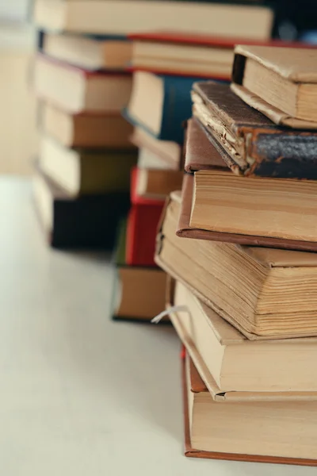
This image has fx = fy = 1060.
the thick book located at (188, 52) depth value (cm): 87
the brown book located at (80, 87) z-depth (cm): 102
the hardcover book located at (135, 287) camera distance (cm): 89
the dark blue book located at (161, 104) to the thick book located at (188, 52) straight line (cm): 5
